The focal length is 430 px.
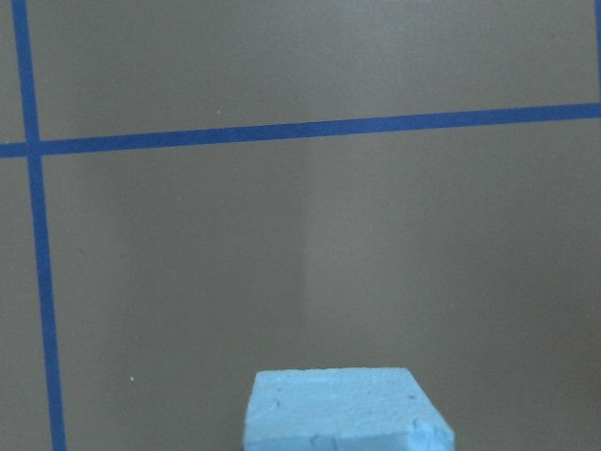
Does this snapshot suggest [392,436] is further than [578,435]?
No

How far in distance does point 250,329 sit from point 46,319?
0.145 meters

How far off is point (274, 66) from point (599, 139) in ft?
0.739

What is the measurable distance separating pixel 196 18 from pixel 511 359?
31.8 cm

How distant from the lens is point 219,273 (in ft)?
0.988

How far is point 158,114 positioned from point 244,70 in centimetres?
6.6

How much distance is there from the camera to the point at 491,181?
11.58 inches

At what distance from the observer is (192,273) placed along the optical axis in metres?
0.302

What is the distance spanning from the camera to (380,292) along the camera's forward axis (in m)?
0.299

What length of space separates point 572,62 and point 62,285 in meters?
0.382

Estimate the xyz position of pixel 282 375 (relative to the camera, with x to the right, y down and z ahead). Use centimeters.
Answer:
(-0.6, 5.3, 15.1)

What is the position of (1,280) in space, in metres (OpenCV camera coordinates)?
(-0.212, 0.040, 0.305)

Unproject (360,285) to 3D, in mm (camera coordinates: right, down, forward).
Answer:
(41, 42, 299)

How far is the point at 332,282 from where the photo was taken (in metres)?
0.300

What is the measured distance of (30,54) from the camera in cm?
29.9

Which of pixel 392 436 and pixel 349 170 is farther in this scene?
pixel 349 170

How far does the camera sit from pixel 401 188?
296mm

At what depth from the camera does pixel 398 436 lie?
104mm

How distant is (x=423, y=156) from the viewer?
0.967 ft

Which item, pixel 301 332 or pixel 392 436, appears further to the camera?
pixel 301 332

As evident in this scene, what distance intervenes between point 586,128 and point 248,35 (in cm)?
23.7
